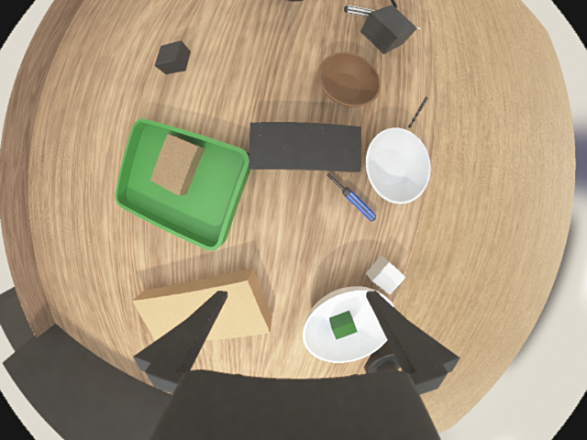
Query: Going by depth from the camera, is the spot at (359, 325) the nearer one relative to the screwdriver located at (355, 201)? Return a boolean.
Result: False
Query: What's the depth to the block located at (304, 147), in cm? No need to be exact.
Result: 26
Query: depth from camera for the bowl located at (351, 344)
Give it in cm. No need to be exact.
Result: 33
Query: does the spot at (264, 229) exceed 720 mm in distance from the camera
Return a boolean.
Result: False
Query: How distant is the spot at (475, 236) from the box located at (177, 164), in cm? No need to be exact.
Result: 181
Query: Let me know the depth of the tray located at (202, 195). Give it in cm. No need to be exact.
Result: 30
